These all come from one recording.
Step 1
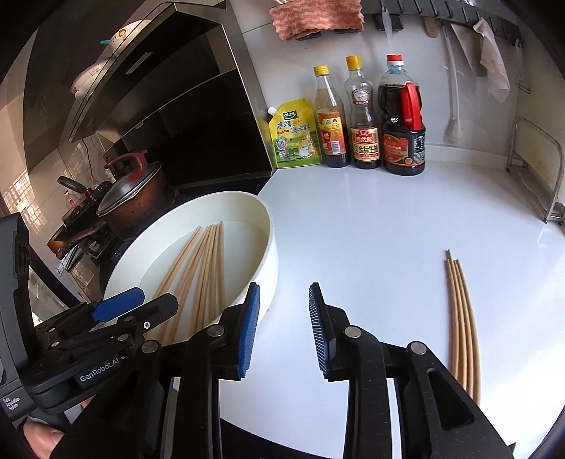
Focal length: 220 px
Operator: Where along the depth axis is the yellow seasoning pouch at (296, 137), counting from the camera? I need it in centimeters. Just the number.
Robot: 51.1
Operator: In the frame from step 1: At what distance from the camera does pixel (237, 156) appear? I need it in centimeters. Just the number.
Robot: 55.3
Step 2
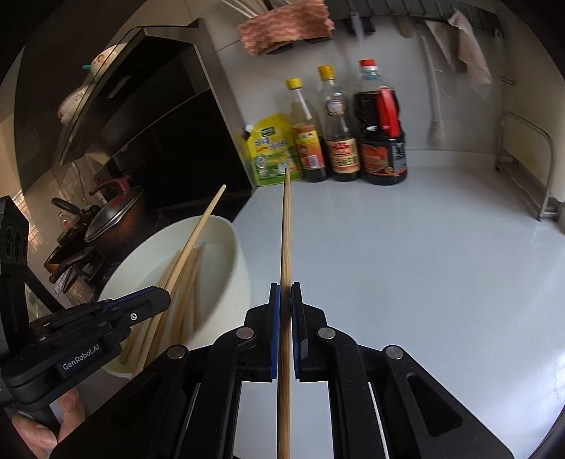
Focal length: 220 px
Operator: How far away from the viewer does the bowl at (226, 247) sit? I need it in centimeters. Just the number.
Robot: 35.6
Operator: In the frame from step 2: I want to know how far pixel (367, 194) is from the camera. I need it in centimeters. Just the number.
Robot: 40.3
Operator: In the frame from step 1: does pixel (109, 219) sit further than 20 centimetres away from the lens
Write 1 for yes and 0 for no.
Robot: 1
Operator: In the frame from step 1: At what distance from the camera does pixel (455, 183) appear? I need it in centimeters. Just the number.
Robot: 34.1
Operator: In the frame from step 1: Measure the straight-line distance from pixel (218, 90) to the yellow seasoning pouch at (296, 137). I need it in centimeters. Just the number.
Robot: 23.6
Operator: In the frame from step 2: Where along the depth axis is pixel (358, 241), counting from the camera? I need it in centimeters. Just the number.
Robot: 31.6
